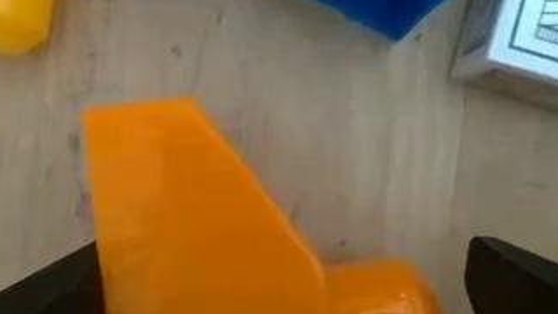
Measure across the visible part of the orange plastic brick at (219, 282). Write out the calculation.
Actual size ≈ 5.3 cm
Endpoints: (107, 296), (394, 261)
Size in pixels = √((394 - 107)² + (296 - 261)²) = 289 px
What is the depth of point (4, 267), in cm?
12.3
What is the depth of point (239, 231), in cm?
9.1
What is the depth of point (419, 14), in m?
0.106
